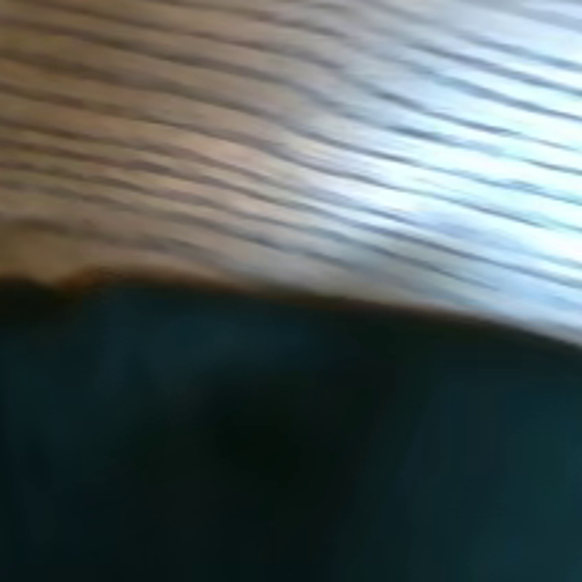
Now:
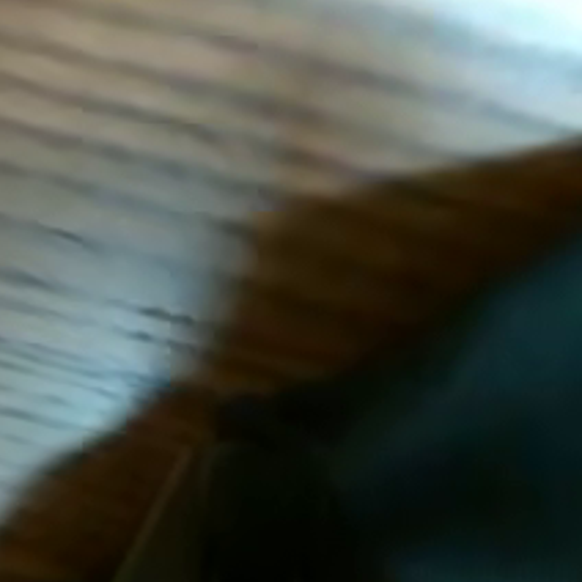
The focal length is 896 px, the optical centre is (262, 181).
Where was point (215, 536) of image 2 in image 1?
on the gripper
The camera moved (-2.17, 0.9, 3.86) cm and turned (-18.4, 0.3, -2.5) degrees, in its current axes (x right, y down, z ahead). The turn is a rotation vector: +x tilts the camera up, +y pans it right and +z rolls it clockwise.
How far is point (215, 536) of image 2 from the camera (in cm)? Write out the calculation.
In image 1: it moves with the camera, so can't triangulate
Estimated depth ≈ 7.3 cm
